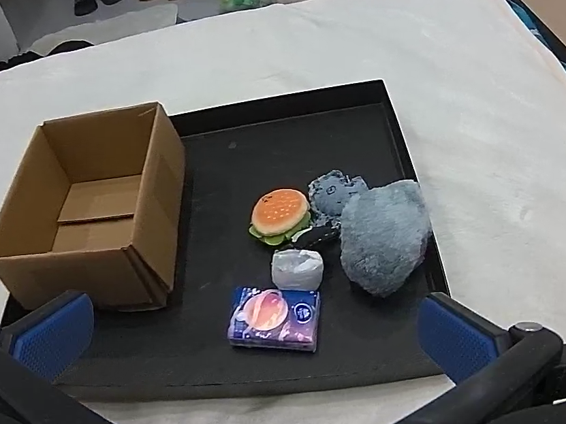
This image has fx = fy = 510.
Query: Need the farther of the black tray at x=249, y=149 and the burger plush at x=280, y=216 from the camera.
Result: the black tray
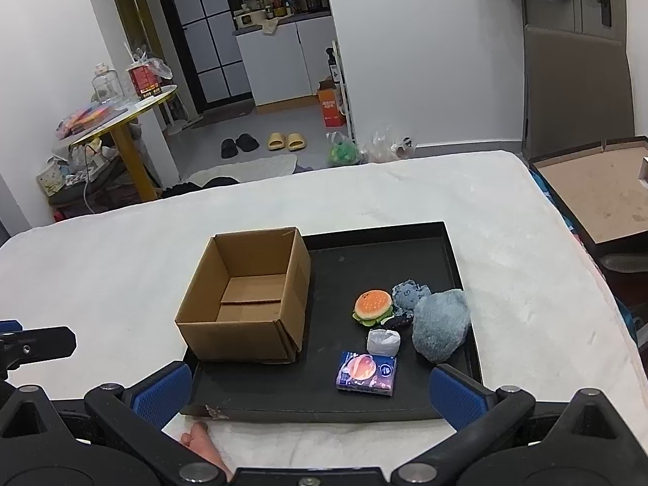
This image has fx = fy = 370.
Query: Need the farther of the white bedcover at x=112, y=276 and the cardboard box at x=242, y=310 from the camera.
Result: the white bedcover
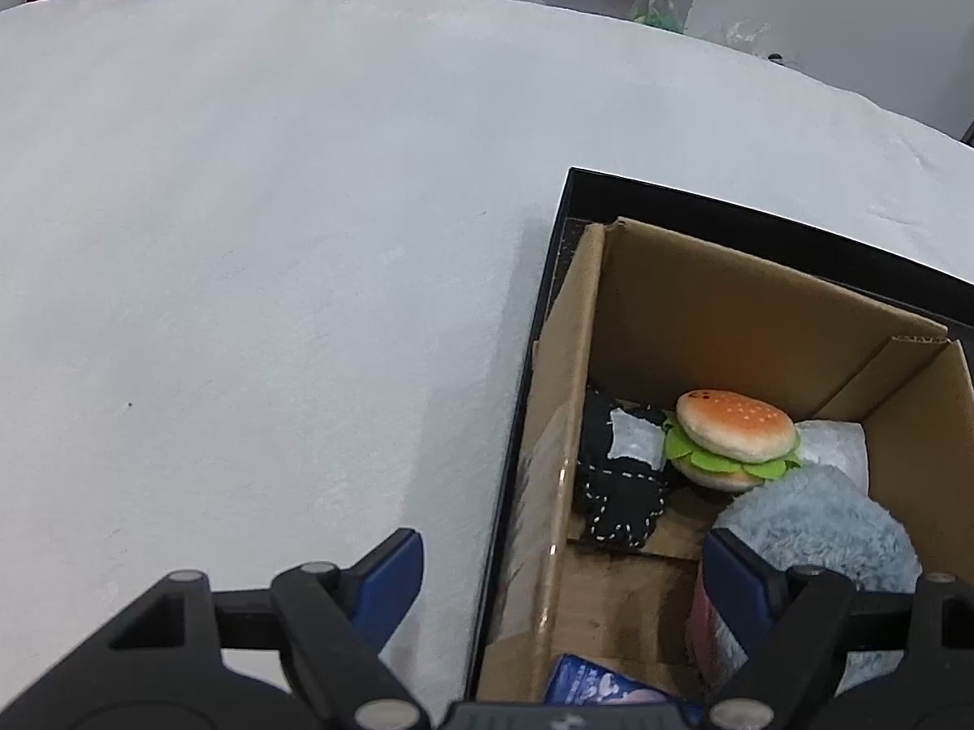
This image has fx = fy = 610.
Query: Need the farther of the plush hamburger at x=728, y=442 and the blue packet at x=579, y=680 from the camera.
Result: the plush hamburger
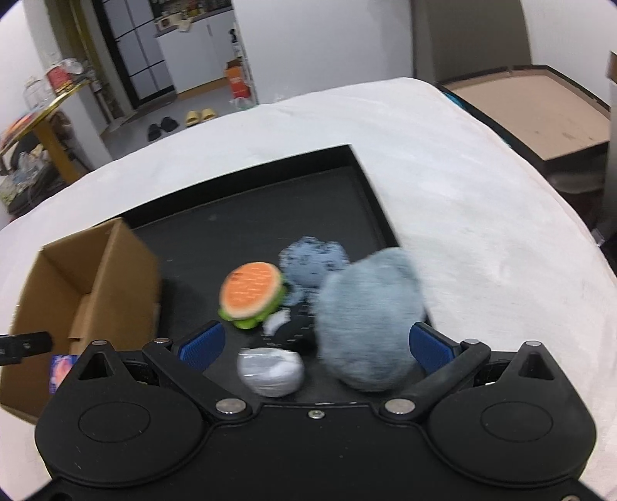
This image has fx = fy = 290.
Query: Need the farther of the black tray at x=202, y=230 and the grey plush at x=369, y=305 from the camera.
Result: the black tray
